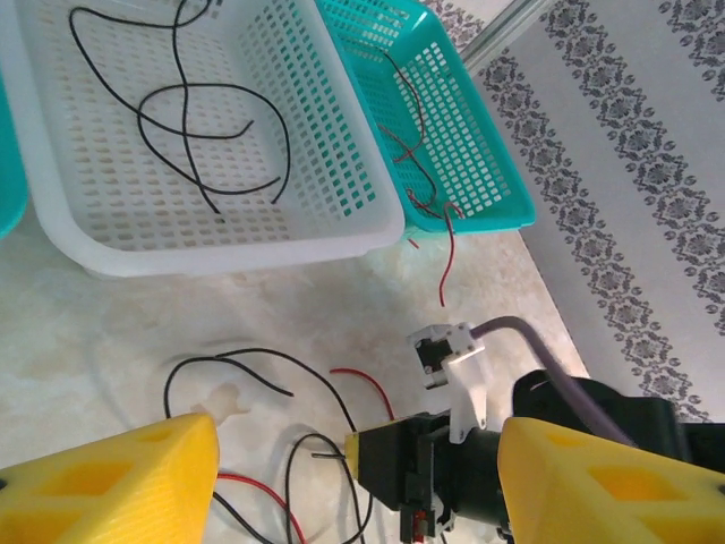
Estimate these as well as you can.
| lateral correction for the white basket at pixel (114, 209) | left 0.183 meters |
| the white basket axial distance ahead of gripper | 0.250 meters |
